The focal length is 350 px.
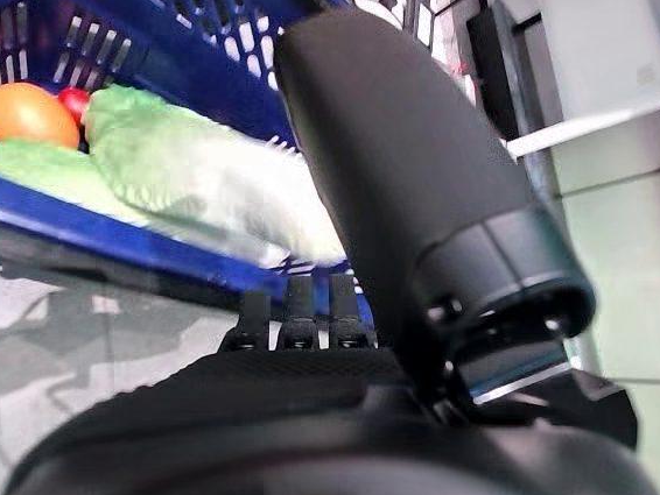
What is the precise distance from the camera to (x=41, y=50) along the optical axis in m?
0.37

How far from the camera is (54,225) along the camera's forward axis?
0.562 feet

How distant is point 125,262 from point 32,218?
0.04 metres

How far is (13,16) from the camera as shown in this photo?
32.0 cm

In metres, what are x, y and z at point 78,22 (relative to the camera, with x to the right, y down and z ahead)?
(-0.246, -0.221, 0.352)

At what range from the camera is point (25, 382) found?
1.322 ft

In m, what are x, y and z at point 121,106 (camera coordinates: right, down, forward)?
(-0.217, -0.148, 0.377)

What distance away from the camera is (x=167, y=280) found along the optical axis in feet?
0.69

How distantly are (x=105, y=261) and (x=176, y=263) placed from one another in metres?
0.03

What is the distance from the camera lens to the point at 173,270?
0.20 meters

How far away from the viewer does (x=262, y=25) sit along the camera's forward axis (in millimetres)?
353

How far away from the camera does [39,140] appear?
1.166 ft

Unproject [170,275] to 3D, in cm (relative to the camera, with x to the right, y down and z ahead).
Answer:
(-9.2, 1.6, 20.8)

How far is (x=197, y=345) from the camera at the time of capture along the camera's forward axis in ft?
1.75
